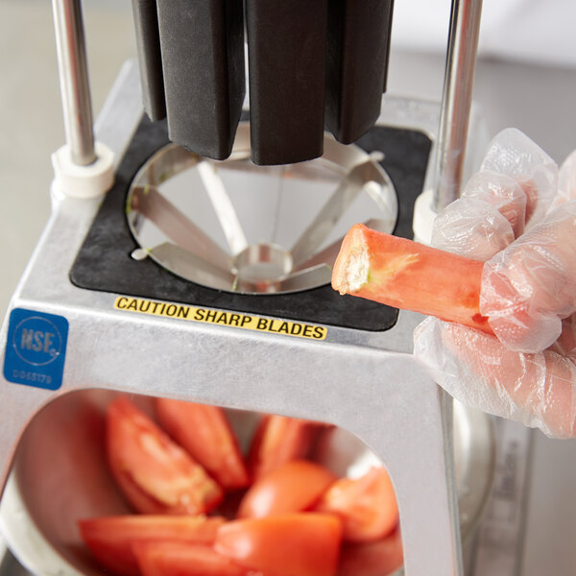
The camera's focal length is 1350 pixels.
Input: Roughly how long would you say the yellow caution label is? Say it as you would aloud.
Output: seven centimetres
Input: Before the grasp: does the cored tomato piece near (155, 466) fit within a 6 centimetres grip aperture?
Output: yes
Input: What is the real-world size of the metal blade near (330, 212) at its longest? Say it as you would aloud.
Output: five centimetres
